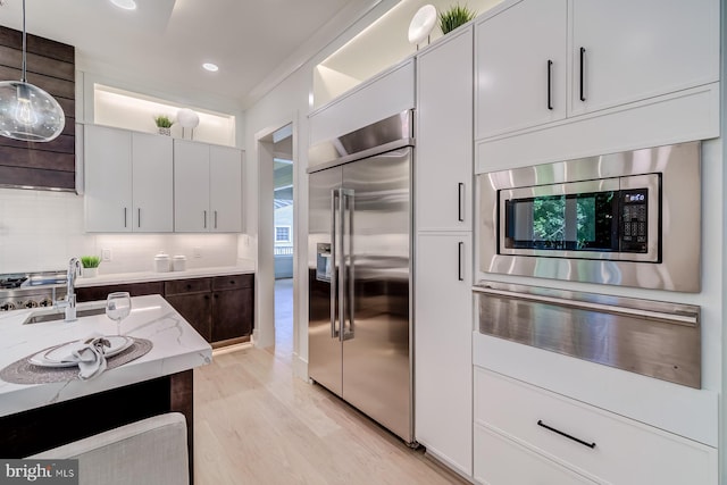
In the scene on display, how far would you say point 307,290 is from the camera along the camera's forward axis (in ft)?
10.1

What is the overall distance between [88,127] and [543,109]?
12.9 feet

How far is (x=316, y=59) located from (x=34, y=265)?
3297 mm

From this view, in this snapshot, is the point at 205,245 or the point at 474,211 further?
the point at 205,245

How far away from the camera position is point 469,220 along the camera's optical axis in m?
1.74

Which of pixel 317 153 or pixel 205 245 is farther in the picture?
pixel 205 245

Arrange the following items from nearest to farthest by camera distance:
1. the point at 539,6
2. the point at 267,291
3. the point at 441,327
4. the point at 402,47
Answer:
the point at 539,6 → the point at 441,327 → the point at 402,47 → the point at 267,291

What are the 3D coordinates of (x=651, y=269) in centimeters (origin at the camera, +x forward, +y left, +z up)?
(117, -101, -10)

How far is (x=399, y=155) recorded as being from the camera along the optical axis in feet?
6.89

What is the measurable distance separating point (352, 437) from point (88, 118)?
384cm

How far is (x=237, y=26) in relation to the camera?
272cm

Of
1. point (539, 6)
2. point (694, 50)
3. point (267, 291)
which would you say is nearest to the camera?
point (694, 50)

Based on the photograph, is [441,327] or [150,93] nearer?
[441,327]

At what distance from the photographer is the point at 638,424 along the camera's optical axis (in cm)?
121

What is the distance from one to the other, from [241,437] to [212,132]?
12.2 ft

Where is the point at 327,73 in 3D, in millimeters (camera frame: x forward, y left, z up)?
(2988, 320, 1513)

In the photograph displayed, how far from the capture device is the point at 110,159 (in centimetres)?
336

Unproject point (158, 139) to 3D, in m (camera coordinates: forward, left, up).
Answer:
(3.63, 2.23, 1.12)

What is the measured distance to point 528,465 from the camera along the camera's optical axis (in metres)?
1.50

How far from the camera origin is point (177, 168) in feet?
12.3

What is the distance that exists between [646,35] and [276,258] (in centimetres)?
1005

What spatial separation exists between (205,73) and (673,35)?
380 cm

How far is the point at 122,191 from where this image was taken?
3.43 meters
